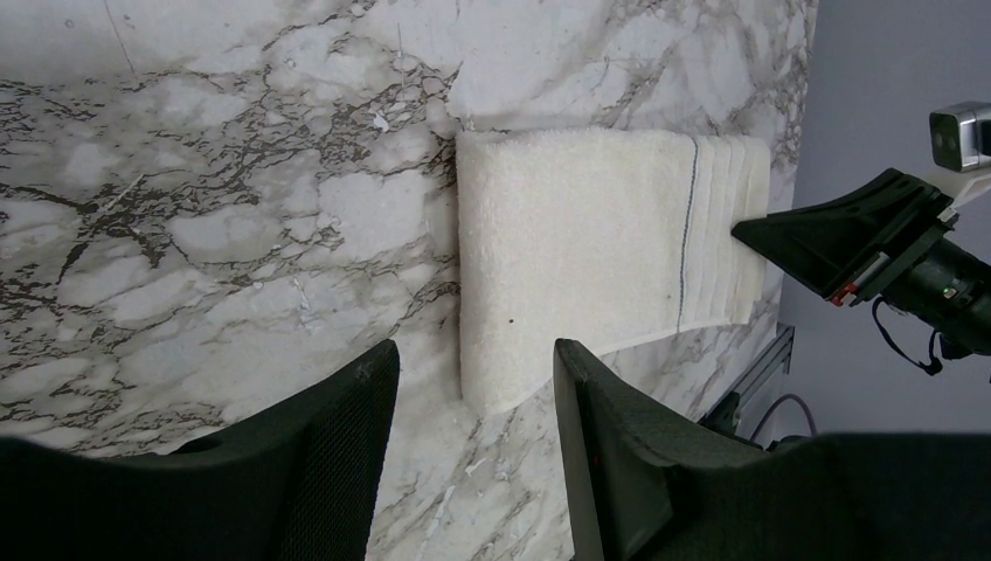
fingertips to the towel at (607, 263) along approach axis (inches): 5.8
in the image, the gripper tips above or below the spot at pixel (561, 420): above
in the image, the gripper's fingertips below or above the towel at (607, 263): below
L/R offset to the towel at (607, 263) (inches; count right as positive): 3.2
